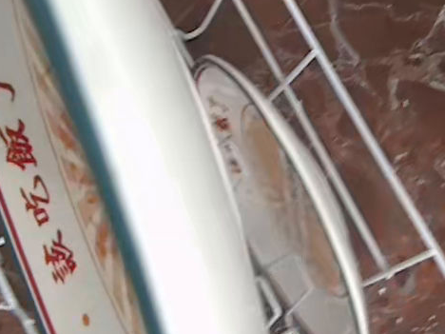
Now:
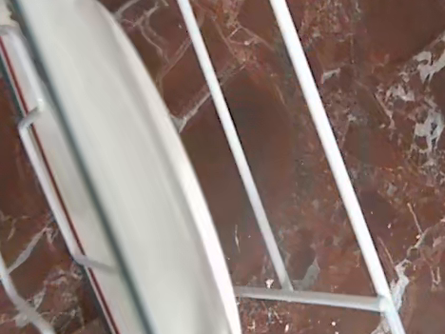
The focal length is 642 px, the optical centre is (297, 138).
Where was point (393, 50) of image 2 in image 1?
[442, 135]
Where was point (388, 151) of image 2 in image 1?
out of view
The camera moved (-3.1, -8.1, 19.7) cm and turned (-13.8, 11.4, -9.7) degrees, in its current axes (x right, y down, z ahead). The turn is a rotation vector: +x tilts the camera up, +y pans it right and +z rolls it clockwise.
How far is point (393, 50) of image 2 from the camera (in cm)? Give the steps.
In image 1: (442, 135)
Lens distortion: small, but non-square pixels can throw off triangulation
Estimated depth ~ 38.3 cm
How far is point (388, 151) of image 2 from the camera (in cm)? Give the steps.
In image 1: out of view, so can't triangulate
Estimated depth ~ 37.9 cm
